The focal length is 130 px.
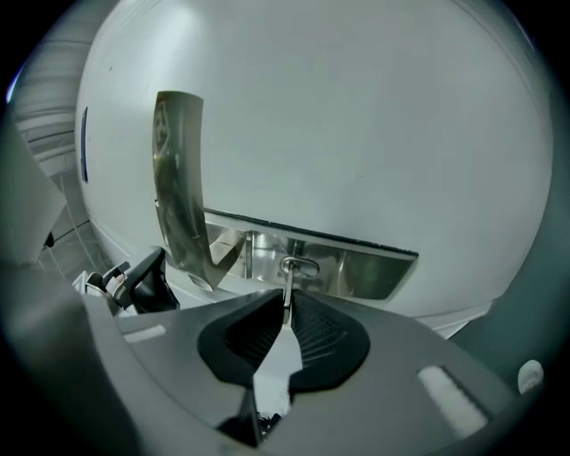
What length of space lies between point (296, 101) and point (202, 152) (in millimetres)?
111

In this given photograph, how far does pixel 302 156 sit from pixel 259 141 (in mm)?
43

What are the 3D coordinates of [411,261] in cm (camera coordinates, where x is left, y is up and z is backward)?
(-15.4, -4.4, -13.0)

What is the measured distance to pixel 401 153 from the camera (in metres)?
0.096

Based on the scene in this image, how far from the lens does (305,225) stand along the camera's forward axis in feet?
0.469

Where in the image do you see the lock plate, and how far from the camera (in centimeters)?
[355, 272], 14.8 centimeters

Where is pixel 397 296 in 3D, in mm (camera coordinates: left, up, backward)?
(-164, -106, -155)

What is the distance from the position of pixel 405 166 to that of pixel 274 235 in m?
0.152

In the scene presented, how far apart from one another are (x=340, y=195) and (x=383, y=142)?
0.065m

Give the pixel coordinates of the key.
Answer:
(288, 286)

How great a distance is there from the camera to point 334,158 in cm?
11.2

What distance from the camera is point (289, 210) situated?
0.139m

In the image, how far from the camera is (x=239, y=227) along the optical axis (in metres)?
0.146

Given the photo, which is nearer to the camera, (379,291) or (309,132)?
(309,132)

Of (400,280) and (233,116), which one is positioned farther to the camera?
(400,280)

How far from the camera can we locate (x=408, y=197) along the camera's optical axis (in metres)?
0.111

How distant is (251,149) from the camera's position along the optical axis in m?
0.119

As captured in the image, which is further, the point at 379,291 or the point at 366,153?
the point at 379,291

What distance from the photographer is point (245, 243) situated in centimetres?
14.9
